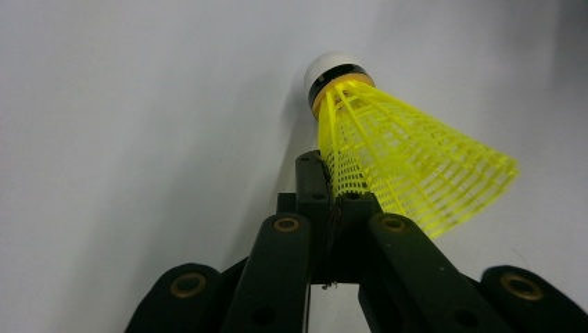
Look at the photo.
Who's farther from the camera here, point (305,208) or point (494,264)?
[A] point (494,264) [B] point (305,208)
[A] point (494,264)
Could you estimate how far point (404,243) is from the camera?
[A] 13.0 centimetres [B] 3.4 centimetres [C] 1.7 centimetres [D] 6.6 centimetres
[D] 6.6 centimetres
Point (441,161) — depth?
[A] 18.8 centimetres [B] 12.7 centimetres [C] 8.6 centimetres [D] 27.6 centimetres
[C] 8.6 centimetres
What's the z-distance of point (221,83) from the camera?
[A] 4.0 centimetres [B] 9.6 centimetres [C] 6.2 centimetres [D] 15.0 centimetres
[D] 15.0 centimetres
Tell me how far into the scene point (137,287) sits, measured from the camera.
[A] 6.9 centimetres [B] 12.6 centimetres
[B] 12.6 centimetres
